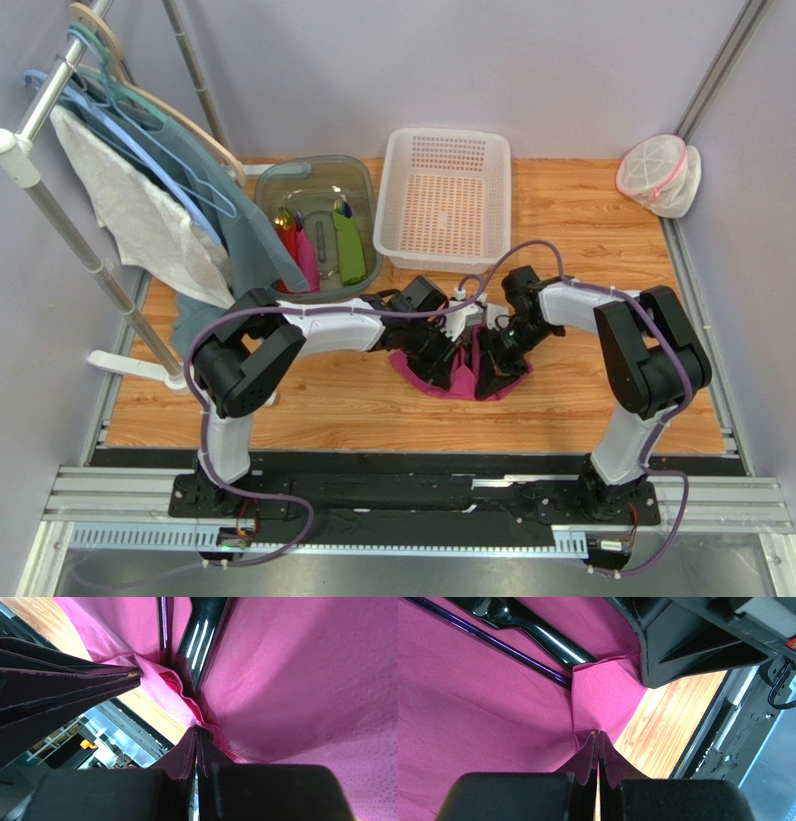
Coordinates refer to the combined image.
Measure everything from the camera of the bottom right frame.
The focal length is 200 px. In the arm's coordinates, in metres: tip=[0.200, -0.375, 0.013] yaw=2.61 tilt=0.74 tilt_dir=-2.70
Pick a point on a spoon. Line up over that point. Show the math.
Spoon: at (491, 641)
Going straight down, the gripper lands at: (595, 734)
Offset right in the picture ≈ -0.063 m
Offset up in the picture ≈ 0.065 m
Picture right, in the arm's axes = (cos(yaw), sin(yaw)) = (cos(2.61), sin(2.61)) = (-0.862, 0.507)
Picture up, in the arm's axes = (-sin(yaw), cos(yaw)) = (-0.507, -0.862)
Move = offset right × picture right + offset up × picture up = -0.063 × (-0.862, 0.507) + 0.065 × (-0.507, -0.862) = (0.021, -0.088) m
Target = tip + move = (0.200, -0.375) + (0.021, -0.088) = (0.221, -0.463) m
Length of the move = √(0.021² + (-0.088)²) = 0.090 m
Lined up before the move (within 0.02 m)? 0.090 ≥ 0.02, so no
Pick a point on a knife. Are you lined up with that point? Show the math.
Knife: at (538, 632)
Going straight down, the gripper lands at: (595, 734)
Offset right in the picture ≈ -0.038 m
Offset up in the picture ≈ 0.070 m
Picture right, in the arm's axes = (cos(yaw), sin(yaw)) = (cos(2.61), sin(2.61)) = (-0.862, 0.507)
Picture up, in the arm's axes = (-sin(yaw), cos(yaw)) = (-0.507, -0.862)
Move = offset right × picture right + offset up × picture up = -0.038 × (-0.862, 0.507) + 0.070 × (-0.507, -0.862) = (-0.003, -0.080) m
Target = tip + move = (0.200, -0.375) + (-0.003, -0.080) = (0.197, -0.455) m
Length of the move = √((-0.003)² + (-0.080)²) = 0.080 m
Lined up (within 0.02 m)? 0.080 ≥ 0.02, so no
